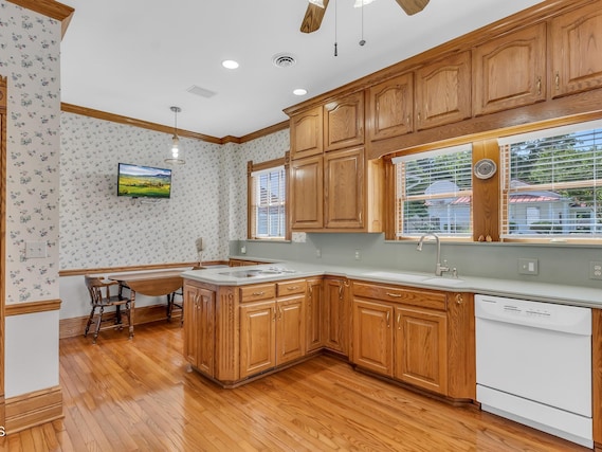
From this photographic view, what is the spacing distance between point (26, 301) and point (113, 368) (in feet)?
3.96

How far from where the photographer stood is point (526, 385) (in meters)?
2.21

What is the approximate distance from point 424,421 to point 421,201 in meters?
1.99

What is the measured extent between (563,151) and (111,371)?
4.25 meters

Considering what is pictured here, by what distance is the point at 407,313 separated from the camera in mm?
2708

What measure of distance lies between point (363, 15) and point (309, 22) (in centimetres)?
84

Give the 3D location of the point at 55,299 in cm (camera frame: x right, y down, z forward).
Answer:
(-177, 53, 232)

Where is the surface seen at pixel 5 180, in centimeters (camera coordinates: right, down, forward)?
(-196, -30, 211)

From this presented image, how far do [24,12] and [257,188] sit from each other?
3.46 metres

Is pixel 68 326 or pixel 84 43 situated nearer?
pixel 84 43

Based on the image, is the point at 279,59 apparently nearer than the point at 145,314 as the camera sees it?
Yes

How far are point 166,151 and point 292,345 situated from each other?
3.52 meters

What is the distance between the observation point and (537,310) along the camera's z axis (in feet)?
7.00

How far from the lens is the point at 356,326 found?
3.08 metres

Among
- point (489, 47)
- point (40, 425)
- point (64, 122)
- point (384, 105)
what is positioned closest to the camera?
point (40, 425)

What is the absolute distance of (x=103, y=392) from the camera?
2610 mm

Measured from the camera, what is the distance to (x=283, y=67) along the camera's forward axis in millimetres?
3132

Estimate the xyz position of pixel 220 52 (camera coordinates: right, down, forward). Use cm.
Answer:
(-71, -152, 287)

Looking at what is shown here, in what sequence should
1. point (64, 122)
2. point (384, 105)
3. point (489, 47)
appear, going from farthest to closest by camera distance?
point (64, 122) → point (384, 105) → point (489, 47)

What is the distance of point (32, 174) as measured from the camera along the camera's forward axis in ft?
7.32

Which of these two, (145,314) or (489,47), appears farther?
(145,314)

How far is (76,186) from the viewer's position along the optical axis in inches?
163

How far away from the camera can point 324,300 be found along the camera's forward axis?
3444mm
